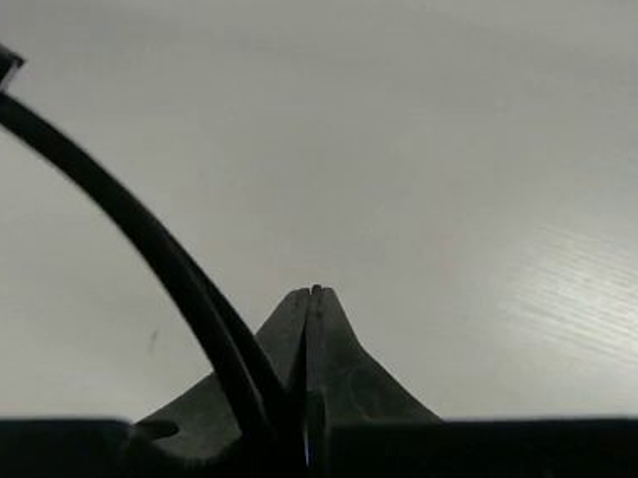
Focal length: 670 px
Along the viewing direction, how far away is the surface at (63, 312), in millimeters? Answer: 398
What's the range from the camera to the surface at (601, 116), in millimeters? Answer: 364
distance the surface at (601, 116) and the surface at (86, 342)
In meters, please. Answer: 0.319
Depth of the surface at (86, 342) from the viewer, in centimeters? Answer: 38.9
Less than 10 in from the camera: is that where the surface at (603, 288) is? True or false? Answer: false
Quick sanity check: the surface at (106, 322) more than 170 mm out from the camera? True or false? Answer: true
